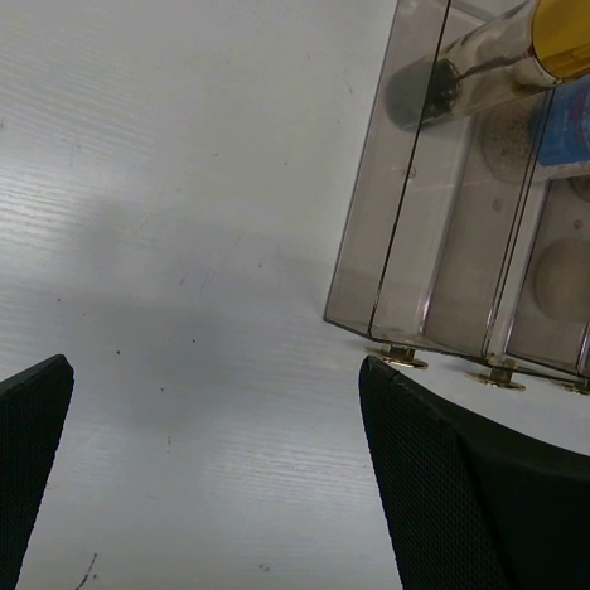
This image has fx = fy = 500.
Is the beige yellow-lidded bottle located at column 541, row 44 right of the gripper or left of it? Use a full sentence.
To center on the beige yellow-lidded bottle located at column 541, row 44, the arm must translate right.
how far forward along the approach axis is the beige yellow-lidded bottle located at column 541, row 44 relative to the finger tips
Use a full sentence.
Depth-wise, along the approach, the beige yellow-lidded bottle located at column 541, row 44 lies in front of the fingers by 14.6 centimeters.
